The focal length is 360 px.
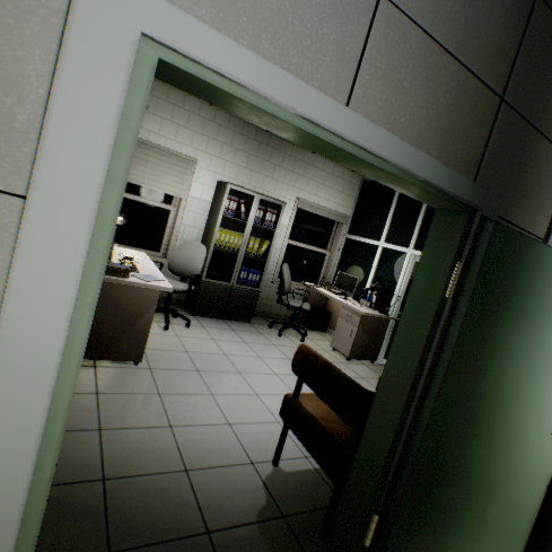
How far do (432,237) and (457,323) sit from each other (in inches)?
17.9

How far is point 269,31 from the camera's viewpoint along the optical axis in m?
1.07

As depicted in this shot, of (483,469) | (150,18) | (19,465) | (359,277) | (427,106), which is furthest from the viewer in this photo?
(359,277)

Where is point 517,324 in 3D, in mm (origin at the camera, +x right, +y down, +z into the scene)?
(1314, 263, 1881)

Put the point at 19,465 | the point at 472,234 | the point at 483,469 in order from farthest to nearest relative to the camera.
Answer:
the point at 483,469 → the point at 472,234 → the point at 19,465

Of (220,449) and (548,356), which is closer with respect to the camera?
(548,356)

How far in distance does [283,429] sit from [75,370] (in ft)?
6.59

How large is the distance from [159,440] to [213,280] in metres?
3.41

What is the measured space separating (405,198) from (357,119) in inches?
219

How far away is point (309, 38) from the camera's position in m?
1.13

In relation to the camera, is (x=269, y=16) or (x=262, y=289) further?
(x=262, y=289)

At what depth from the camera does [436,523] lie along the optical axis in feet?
6.53

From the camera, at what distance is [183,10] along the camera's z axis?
94 cm

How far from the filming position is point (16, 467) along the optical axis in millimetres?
1043

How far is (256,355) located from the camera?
5009 millimetres

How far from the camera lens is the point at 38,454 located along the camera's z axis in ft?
3.55

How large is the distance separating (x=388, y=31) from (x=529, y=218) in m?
1.35

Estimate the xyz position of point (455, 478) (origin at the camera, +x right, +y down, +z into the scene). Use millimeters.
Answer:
(1002, 1121, 1967)

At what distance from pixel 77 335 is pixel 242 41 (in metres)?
0.96

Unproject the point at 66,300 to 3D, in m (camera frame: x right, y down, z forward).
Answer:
(-0.55, 0.06, 0.99)

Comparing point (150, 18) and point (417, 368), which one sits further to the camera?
point (417, 368)

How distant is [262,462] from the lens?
2789 mm

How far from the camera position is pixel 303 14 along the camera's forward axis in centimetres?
110
